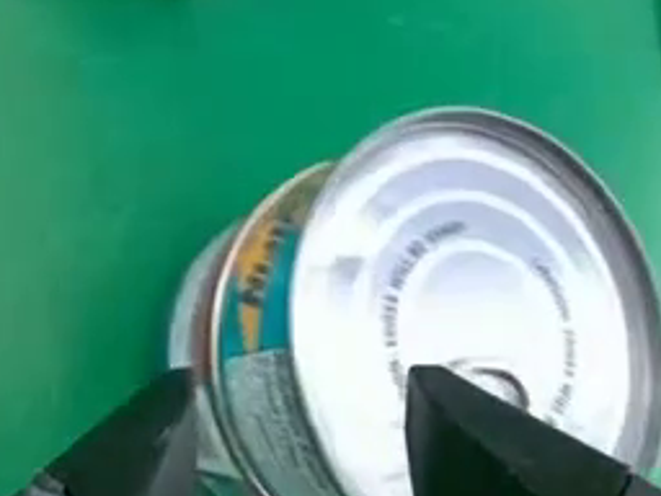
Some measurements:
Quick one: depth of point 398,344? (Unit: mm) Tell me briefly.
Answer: Seen from the camera, point 398,344 lies at a depth of 142 millimetres.
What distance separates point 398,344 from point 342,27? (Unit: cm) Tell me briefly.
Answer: Straight-line distance, point 398,344 to point 342,27: 13.8 centimetres.
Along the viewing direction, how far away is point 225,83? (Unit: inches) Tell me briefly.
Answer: The depth of point 225,83 is 8.9 inches.
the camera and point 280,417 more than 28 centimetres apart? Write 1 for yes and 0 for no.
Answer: 0
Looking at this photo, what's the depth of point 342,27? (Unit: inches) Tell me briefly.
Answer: From where the picture was taken, point 342,27 is about 10.0 inches away.
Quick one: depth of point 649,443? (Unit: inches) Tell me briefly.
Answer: Point 649,443 appears at a camera distance of 6.6 inches.
